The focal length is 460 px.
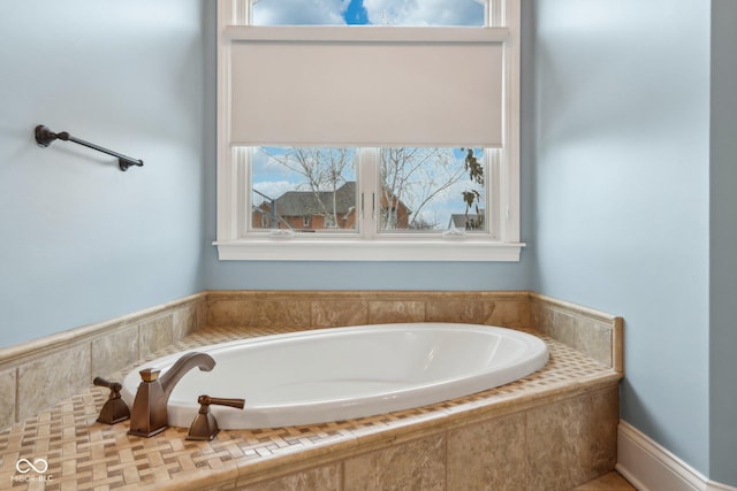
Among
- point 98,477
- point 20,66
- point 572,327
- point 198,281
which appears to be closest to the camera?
point 98,477

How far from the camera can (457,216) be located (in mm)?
2629

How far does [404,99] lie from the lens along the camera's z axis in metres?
2.45

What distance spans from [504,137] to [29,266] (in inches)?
85.8

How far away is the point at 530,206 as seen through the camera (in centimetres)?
250

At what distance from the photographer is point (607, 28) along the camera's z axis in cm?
180

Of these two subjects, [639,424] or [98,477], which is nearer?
[98,477]

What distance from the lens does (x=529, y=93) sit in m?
2.49

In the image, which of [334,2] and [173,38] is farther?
[334,2]

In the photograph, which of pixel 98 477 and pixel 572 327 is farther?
pixel 572 327

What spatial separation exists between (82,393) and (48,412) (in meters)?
0.14

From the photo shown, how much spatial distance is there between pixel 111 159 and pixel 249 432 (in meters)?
1.13

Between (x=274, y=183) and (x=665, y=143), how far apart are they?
188 centimetres

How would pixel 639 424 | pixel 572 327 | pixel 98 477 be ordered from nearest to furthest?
1. pixel 98 477
2. pixel 639 424
3. pixel 572 327

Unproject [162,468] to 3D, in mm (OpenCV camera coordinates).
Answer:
(-435, 473, 964)

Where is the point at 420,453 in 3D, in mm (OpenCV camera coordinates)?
(140, 556, 1215)

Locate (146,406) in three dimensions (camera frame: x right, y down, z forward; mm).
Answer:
(-550, 400, 1130)

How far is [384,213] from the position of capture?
8.60 ft

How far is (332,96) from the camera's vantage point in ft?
8.03

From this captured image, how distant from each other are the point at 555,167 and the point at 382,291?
1.08 meters

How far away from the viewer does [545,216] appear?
7.72ft

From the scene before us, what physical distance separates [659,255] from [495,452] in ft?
2.75

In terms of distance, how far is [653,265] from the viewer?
1.54 metres
